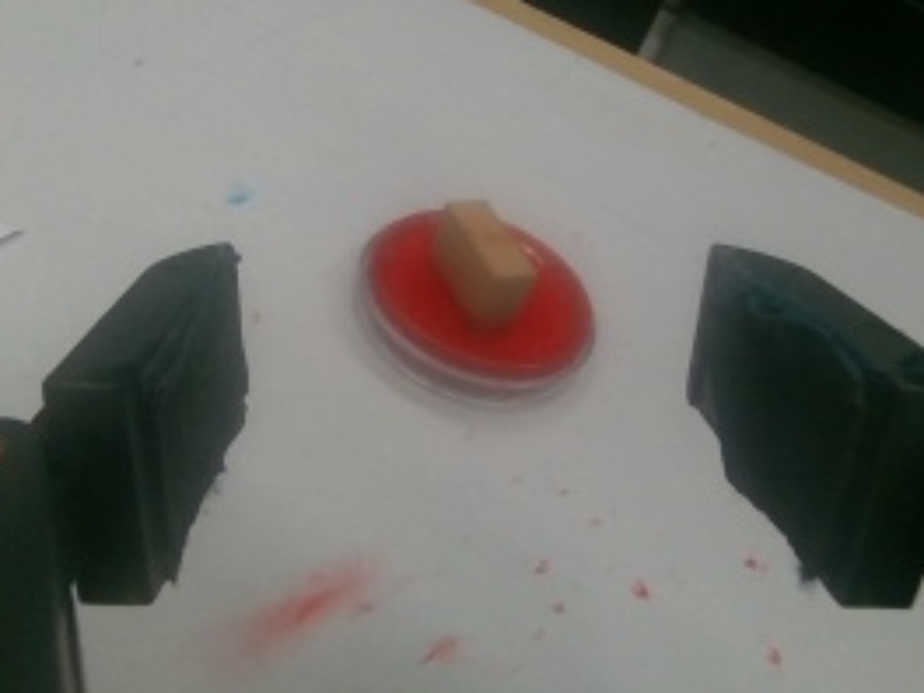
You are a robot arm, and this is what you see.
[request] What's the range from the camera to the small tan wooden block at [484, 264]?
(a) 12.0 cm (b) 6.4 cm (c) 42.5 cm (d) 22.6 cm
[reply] d
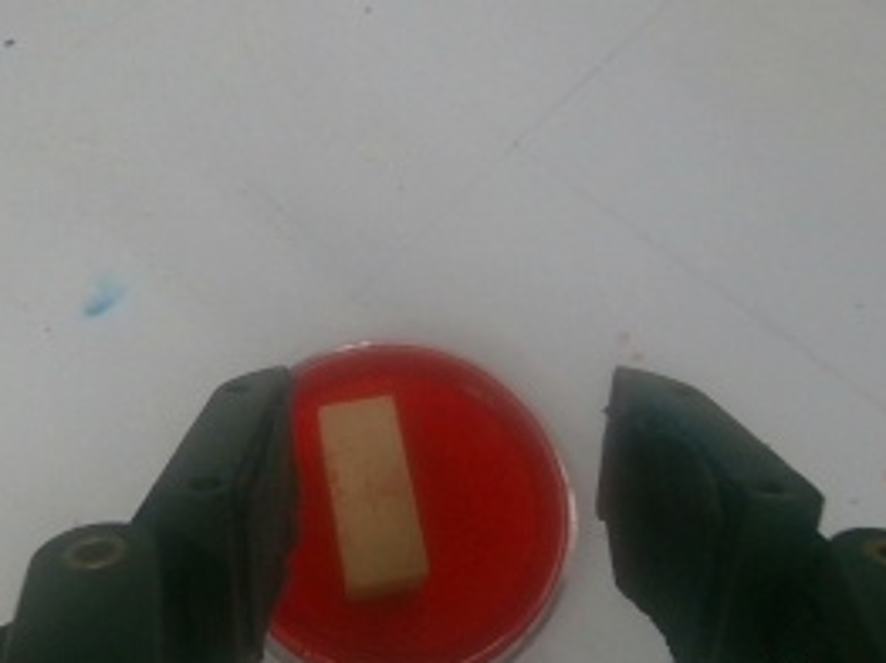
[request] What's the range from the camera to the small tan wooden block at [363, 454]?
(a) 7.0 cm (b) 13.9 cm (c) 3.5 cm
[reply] b
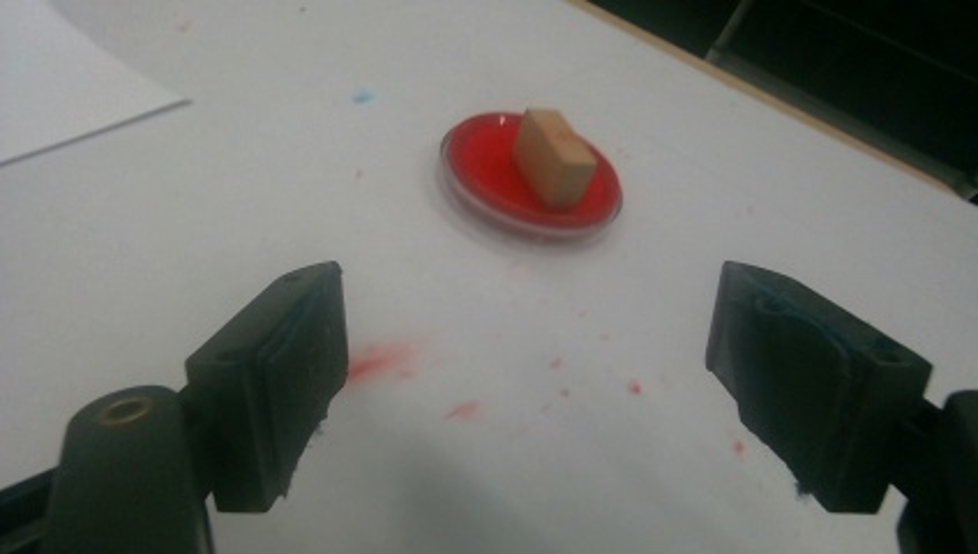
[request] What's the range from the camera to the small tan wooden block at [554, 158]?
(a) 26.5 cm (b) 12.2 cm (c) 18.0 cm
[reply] c
